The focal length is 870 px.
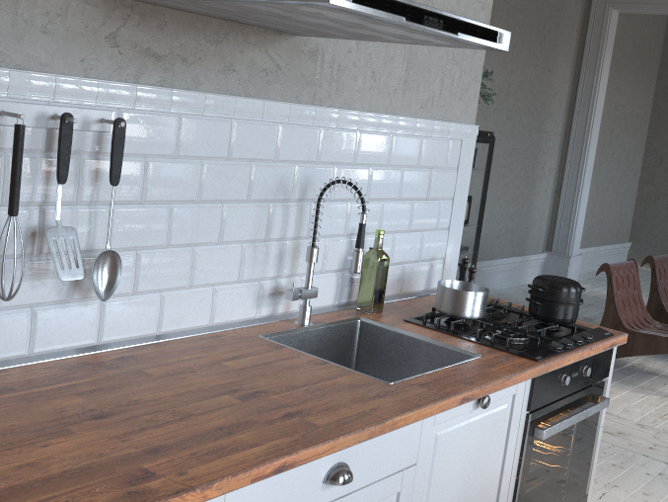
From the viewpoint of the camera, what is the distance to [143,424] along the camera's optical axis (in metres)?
1.77

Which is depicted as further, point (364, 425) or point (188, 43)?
point (188, 43)

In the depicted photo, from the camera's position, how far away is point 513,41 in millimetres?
7583

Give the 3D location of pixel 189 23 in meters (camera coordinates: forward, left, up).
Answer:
(2.28, 0.38, 0.60)

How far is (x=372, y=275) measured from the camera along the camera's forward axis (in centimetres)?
290

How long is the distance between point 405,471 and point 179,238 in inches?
33.3

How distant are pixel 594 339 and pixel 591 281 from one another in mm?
6630

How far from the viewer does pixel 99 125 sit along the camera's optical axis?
6.81 feet

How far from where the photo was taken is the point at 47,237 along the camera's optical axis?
6.41 feet

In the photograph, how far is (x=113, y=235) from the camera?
218 centimetres

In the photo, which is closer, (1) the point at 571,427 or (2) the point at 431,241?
(1) the point at 571,427

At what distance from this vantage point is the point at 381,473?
6.70ft

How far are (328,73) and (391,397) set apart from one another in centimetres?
112

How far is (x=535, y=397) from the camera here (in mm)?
2625

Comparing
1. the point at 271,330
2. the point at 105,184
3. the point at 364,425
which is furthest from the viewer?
the point at 271,330

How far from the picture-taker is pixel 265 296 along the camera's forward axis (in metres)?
2.67

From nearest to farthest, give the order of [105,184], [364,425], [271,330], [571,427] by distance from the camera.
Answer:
[364,425], [105,184], [271,330], [571,427]

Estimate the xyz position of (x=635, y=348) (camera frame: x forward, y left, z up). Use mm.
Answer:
(5666, -1967, -632)

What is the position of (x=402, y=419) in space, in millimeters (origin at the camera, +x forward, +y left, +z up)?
(2016, -157, -386)

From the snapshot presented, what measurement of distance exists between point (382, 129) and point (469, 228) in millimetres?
3533

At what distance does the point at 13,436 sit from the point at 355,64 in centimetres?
167

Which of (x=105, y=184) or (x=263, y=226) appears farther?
(x=263, y=226)

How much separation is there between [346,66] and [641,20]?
7998 mm
